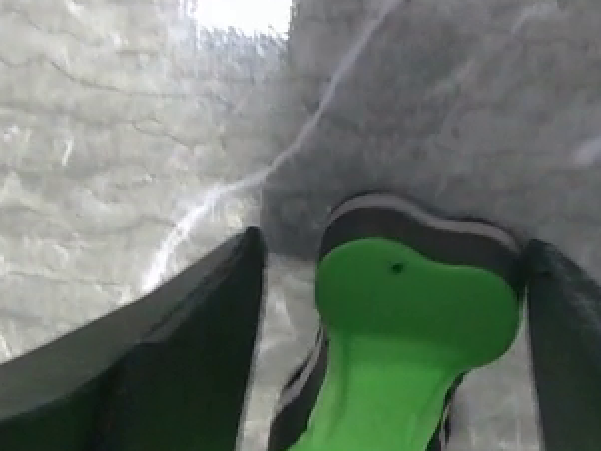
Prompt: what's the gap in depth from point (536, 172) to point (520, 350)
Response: 0.024 m

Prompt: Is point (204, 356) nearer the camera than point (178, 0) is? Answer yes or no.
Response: yes

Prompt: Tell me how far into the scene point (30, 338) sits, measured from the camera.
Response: 0.193 m

